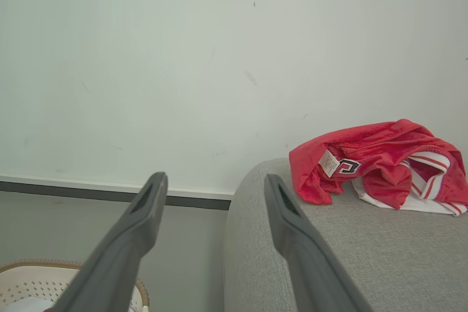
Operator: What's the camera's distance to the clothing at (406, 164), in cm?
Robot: The clothing at (406, 164) is at a depth of 30.5 centimeters.
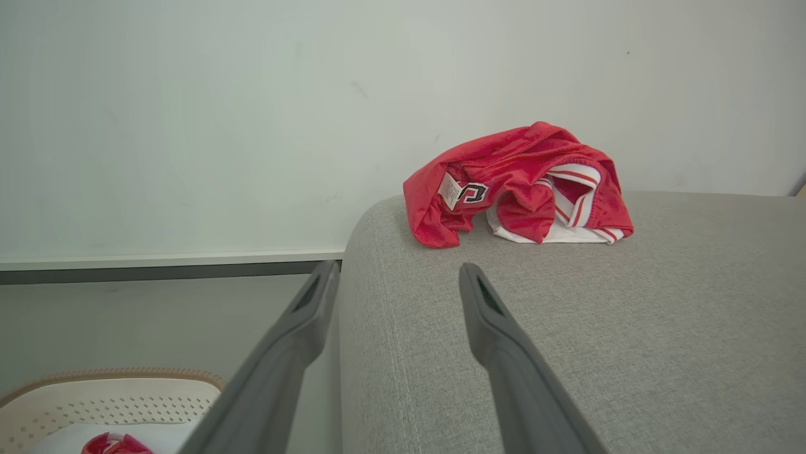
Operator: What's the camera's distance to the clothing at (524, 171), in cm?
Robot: The clothing at (524, 171) is at a depth of 28.3 centimeters.
